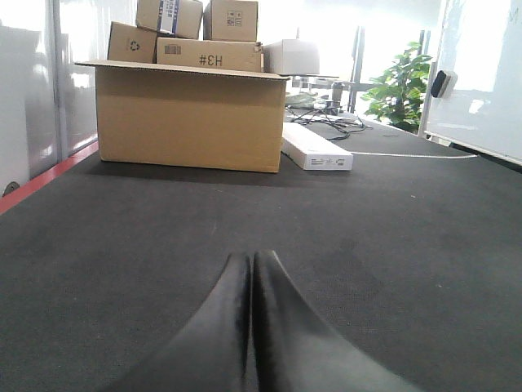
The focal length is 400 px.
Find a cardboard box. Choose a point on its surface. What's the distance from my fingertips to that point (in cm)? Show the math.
Where the fingertips would meet: pixel (254, 278), depth ≈ 12.0 cm
Cardboard box: pixel (187, 119), depth ≈ 95.6 cm
Forward = object depth − fingertip depth = 95.6 − 12.0 = 83.6 cm
Right of the fingertips ≈ -15.7 cm
Down from the fingertips ≈ -16.9 cm
Straight-line distance = √(forward² + right² + down²) = √(83.6² + (-15.7)² + (-16.9)²) = 86.7 cm
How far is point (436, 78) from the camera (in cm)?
170.7
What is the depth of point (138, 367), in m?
0.06
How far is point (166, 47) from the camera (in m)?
0.95
